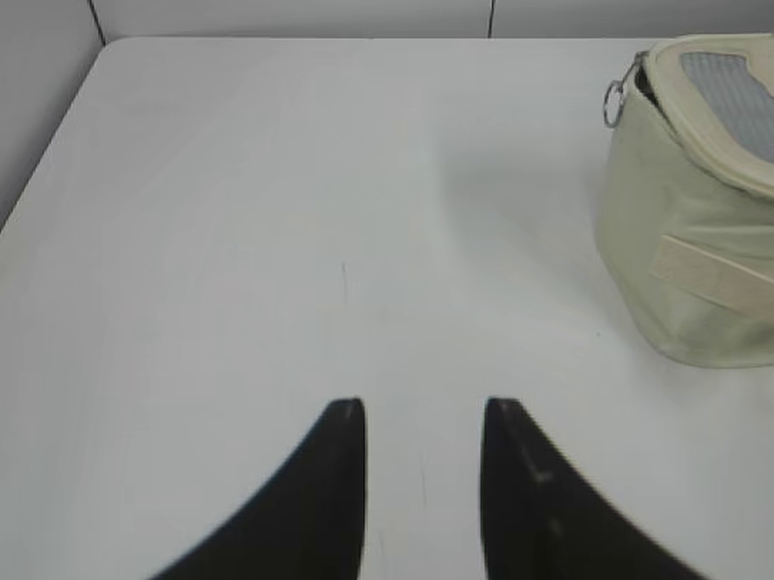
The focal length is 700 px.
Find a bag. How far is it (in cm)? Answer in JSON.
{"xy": [721, 254], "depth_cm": 33.7}
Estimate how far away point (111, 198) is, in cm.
50.1
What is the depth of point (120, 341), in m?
0.416
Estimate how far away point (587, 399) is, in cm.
39.4
